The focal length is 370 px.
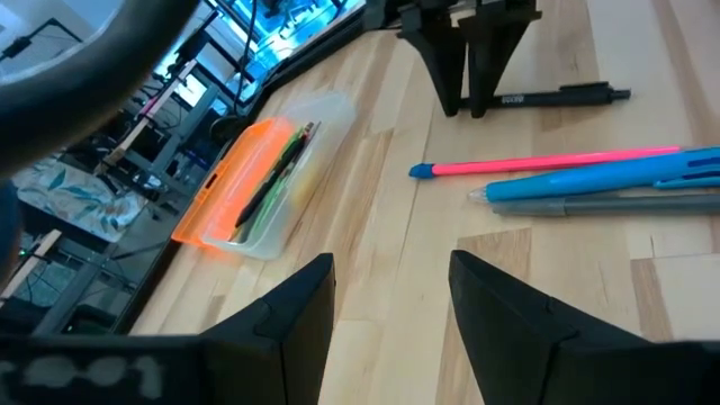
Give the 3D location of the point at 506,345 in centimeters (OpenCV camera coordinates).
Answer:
(2.9, 2.8, 7.3)

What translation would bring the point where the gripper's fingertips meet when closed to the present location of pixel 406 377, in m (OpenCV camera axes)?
(0.014, 0.076, 0.092)

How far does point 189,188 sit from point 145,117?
0.725m

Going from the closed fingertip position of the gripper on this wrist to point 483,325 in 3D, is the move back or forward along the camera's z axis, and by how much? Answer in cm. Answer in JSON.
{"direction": "back", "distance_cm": 2.6}

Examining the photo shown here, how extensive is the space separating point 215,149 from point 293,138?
327.5cm

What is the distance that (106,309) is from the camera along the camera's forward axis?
2688 millimetres

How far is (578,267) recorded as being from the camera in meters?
0.178

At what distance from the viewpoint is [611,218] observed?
181mm

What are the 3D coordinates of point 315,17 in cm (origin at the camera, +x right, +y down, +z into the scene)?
(-56.2, -226.0, 433.4)

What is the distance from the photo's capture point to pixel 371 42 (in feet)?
1.849

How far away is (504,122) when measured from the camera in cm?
27.1

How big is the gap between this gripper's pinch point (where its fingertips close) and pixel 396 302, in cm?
13.6

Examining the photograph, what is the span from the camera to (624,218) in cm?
17.7

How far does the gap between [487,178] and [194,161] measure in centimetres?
366.0

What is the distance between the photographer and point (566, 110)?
23.9 cm

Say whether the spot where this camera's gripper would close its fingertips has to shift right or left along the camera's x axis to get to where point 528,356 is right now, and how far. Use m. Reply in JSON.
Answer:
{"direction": "right", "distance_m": 0.020}

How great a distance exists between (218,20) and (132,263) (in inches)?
103.28

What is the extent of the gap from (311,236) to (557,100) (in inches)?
9.13

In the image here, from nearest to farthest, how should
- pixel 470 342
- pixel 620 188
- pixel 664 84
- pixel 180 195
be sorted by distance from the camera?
1. pixel 470 342
2. pixel 620 188
3. pixel 664 84
4. pixel 180 195

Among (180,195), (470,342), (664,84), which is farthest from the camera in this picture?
(180,195)

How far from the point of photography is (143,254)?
3.457 metres

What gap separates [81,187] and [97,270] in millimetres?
1210

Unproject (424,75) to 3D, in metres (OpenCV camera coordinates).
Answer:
(0.067, -0.140, 0.391)

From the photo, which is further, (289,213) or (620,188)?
(289,213)

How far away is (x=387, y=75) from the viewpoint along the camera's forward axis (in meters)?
0.451
